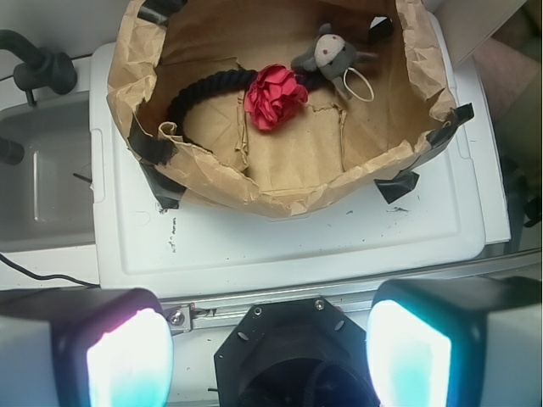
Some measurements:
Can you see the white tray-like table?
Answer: Yes
